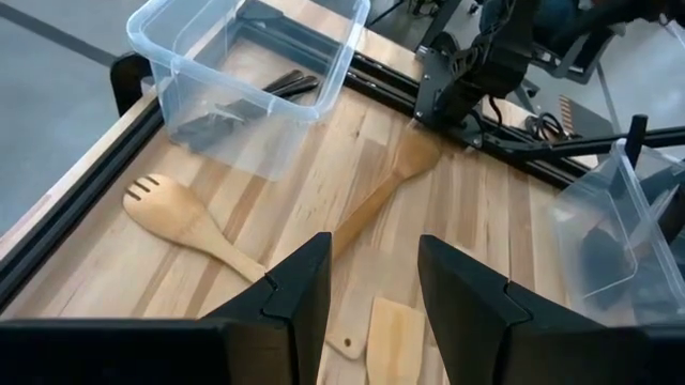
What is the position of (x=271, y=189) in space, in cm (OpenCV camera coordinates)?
(-9.0, -0.7, 42.7)

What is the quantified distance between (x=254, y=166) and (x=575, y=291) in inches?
19.13

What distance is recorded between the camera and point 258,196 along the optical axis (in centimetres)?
41.7

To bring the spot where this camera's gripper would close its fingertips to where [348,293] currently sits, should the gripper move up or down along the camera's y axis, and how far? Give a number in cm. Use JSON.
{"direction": "down", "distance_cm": 9.2}

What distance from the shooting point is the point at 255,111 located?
0.323 m

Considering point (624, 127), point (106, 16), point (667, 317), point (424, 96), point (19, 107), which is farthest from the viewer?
point (624, 127)

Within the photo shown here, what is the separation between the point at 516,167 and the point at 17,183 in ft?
4.692

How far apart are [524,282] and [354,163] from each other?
11.60 inches

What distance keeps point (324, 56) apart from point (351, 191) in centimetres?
24.5

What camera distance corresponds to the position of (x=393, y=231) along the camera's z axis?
45.7 centimetres

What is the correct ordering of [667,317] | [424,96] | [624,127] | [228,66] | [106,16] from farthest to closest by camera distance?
[624,127], [106,16], [424,96], [228,66], [667,317]

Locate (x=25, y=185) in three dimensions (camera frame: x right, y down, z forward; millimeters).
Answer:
(-1024, -32, 1098)

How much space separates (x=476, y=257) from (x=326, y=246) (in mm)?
435

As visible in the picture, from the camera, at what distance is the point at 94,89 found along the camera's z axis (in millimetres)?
1354

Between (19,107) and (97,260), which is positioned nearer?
(97,260)

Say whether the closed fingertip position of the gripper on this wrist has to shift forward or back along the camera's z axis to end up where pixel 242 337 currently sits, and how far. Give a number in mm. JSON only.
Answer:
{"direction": "back", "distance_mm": 70}

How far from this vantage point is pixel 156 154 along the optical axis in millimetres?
399

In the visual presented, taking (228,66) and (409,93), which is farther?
(409,93)

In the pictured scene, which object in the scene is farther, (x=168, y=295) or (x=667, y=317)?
(x=667, y=317)

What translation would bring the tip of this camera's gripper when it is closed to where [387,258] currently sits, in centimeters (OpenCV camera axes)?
(4.4, 5.9, 32.4)

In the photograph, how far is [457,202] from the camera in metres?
0.522

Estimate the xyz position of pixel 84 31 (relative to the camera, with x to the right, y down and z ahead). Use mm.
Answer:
(-1126, -709, 1479)

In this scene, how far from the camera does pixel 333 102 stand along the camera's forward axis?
1.076 feet

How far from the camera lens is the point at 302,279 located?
7.4 cm

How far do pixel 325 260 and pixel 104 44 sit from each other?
6.113 feet

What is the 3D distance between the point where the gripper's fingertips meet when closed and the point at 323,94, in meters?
0.252

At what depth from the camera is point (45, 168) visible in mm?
1143
